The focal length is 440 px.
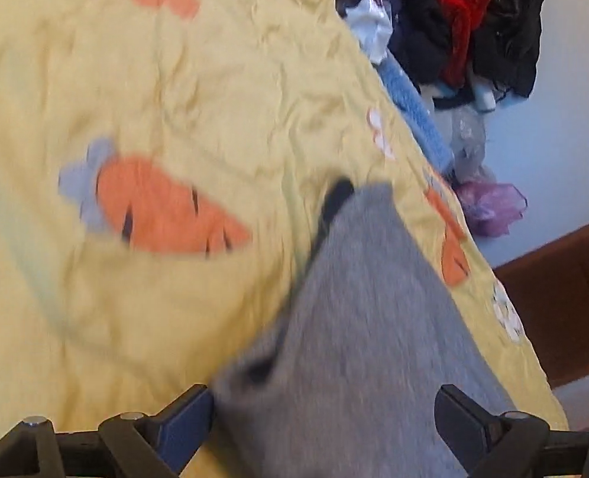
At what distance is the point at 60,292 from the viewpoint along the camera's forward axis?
0.133 meters

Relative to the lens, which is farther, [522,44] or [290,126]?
[522,44]

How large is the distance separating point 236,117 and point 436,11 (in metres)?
1.329

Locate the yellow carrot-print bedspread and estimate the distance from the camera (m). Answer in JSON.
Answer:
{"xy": [36, 129], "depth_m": 0.150}

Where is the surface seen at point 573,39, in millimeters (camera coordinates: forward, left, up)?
(1689, -1329, 1028)

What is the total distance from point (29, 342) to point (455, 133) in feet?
5.683

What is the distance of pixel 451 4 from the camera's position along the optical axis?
127.9cm

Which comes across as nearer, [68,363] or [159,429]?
[159,429]

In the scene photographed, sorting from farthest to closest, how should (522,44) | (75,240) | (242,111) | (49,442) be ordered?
1. (522,44)
2. (242,111)
3. (75,240)
4. (49,442)

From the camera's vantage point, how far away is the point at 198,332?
172 mm

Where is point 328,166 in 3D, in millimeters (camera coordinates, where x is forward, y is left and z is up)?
(328, -25, 55)

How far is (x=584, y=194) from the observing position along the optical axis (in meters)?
1.918

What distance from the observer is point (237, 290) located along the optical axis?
0.200 metres

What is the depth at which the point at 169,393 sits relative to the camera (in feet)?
0.485

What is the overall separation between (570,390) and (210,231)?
2.766 m

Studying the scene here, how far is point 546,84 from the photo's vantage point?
5.999ft

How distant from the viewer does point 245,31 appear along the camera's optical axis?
0.330 meters

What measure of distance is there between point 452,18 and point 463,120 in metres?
0.443
